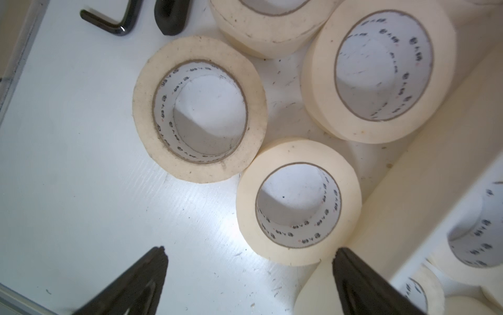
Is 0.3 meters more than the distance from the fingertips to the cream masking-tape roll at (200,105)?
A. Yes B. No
A

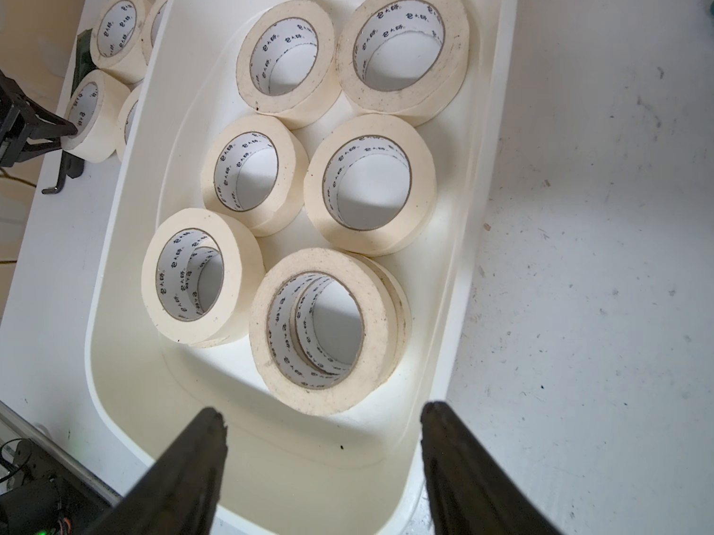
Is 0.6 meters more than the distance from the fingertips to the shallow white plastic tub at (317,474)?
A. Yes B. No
A

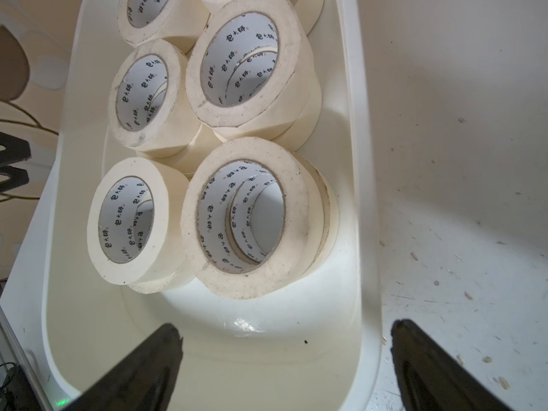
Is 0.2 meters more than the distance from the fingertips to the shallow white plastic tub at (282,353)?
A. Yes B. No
A

